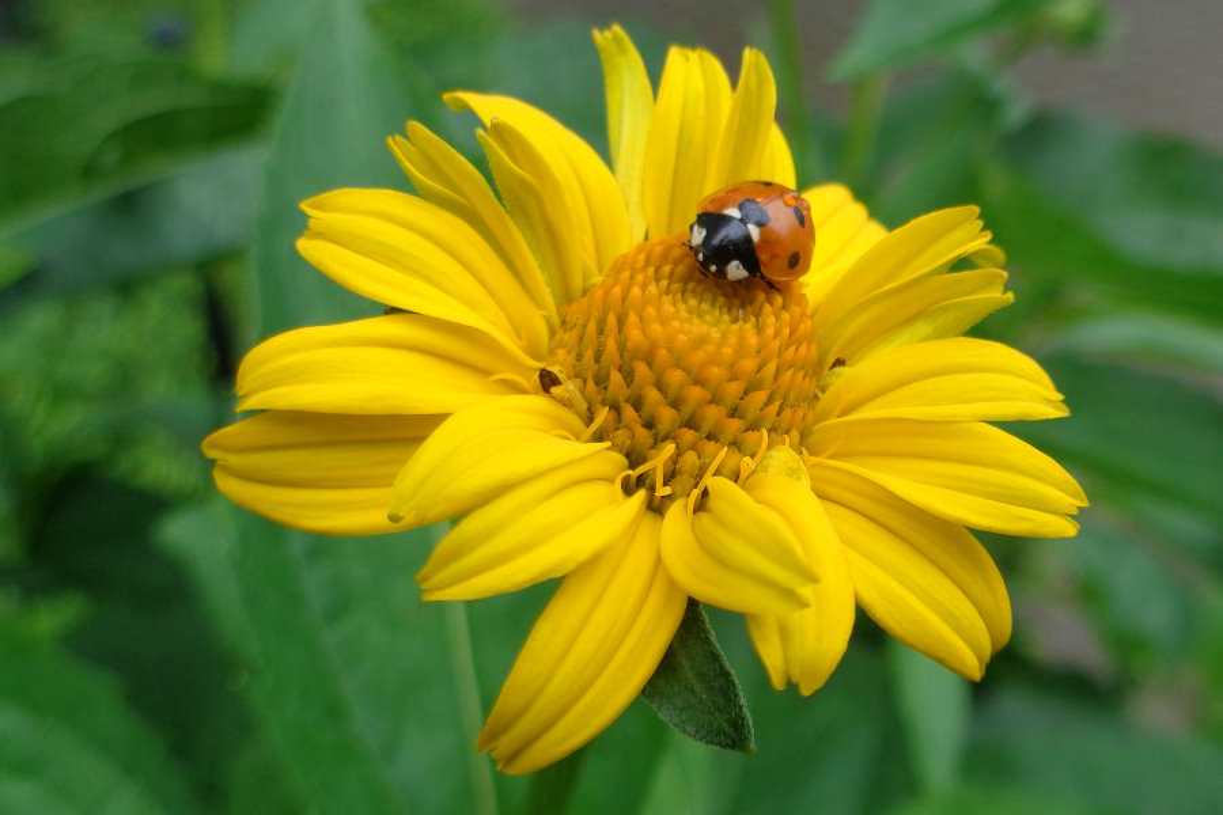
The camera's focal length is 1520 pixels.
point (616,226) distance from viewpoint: 10 centimeters
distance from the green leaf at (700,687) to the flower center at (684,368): 2 centimeters
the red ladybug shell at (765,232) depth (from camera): 9 centimeters
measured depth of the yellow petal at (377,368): 8 centimeters
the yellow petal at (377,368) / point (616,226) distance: 2 centimeters
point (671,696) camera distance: 8 centimeters
